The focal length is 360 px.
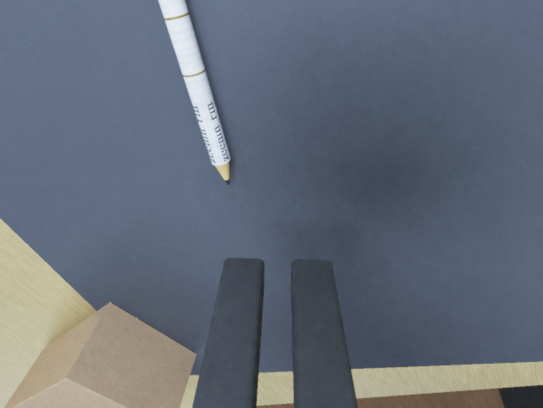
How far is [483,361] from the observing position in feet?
0.72

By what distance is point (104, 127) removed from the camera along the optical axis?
0.15 metres

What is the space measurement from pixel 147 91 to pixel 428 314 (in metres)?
0.18

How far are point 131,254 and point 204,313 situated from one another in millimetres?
61

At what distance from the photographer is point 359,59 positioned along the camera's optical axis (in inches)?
4.75

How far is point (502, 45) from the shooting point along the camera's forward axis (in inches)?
4.41

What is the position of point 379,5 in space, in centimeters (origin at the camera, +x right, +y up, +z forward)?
(3.3, 6.1, 11.0)

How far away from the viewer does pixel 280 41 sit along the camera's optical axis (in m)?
0.12

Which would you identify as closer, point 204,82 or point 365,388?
point 204,82

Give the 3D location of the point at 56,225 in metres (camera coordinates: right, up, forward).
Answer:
(-0.118, -0.012, 0.197)

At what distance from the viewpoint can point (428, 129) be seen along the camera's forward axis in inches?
5.23

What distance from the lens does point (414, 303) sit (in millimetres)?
196

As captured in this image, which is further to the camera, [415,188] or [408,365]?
[408,365]

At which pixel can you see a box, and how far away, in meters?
(108, 366), 0.217 meters

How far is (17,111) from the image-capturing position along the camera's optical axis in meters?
0.15

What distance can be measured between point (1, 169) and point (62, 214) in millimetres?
34

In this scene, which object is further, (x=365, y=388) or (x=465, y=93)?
(x=365, y=388)

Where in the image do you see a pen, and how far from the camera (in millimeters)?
(197, 82), 126 millimeters

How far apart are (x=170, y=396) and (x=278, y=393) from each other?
9.4cm
